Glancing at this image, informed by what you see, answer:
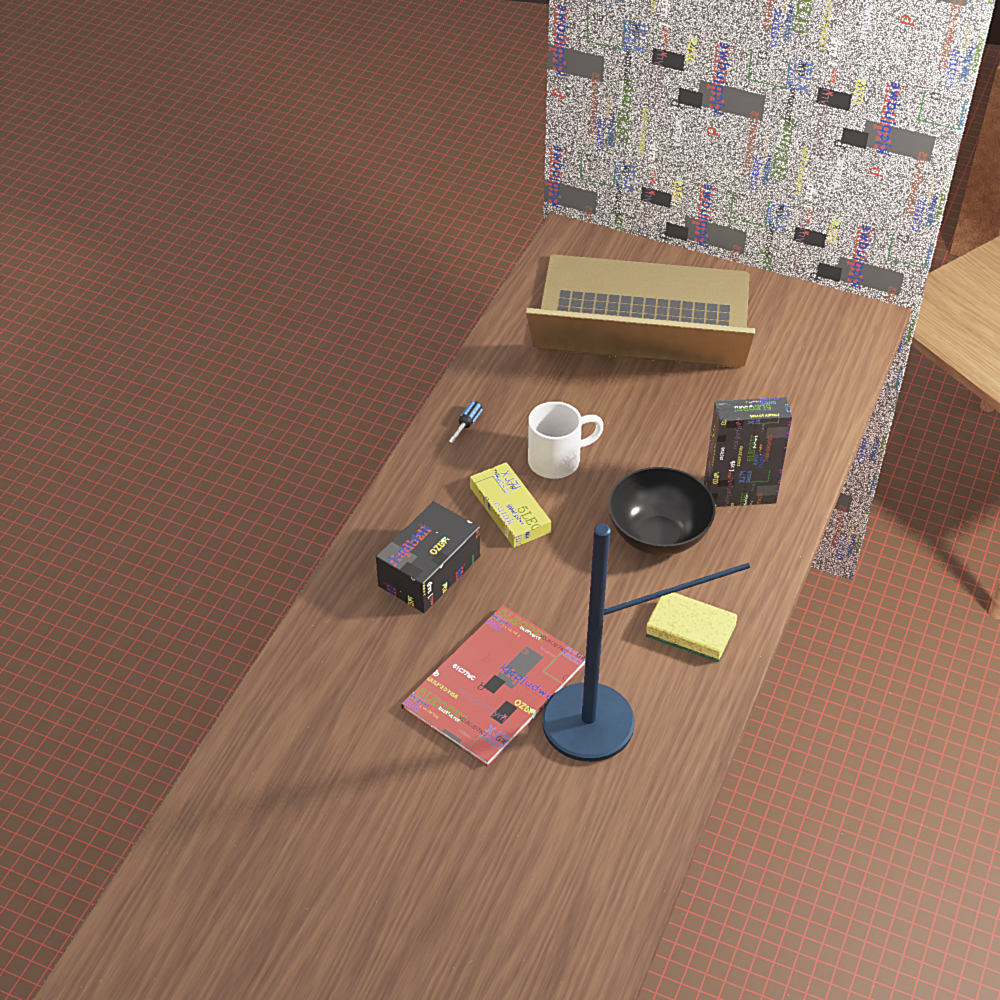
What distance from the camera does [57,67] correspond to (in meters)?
4.22

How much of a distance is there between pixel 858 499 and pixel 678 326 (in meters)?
0.76

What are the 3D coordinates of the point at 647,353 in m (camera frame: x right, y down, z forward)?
(0.219, -0.218, 2.523)

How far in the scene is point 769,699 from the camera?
2.93 metres

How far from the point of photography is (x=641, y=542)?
223.7cm

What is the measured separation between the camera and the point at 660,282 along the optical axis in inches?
104.65

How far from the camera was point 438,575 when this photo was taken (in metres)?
2.21

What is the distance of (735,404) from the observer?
224.8 cm

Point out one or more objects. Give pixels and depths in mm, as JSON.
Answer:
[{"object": "screwdriver", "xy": [467, 418], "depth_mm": 2443}, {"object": "book", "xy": [494, 685], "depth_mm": 2134}]

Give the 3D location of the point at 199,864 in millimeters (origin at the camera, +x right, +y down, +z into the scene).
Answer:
(-349, 424, 1973)

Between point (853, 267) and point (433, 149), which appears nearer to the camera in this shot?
point (853, 267)

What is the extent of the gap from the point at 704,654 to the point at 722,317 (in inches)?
25.42

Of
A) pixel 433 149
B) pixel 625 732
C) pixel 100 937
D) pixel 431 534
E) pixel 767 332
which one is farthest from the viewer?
pixel 433 149

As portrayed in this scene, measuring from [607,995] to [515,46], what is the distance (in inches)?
116.62

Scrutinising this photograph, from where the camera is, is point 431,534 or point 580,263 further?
point 580,263

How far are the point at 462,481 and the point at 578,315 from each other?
11.14 inches

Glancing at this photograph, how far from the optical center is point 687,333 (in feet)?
7.82

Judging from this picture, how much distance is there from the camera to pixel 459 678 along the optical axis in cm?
214.1
